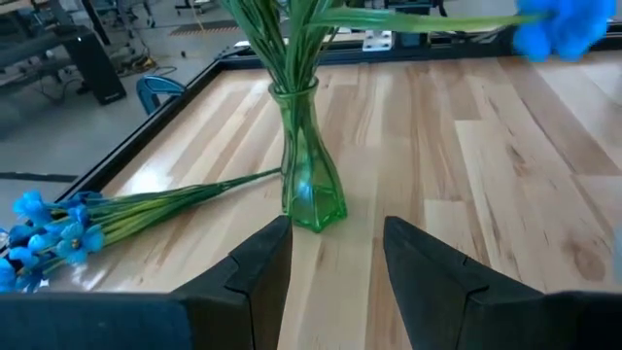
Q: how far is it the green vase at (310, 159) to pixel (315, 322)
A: 11.7 cm
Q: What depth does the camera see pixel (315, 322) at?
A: 22.4 cm
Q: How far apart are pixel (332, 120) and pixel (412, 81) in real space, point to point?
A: 16.3 cm
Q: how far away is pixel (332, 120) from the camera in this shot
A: 44.0 cm
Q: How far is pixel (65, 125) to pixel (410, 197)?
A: 352.8 cm
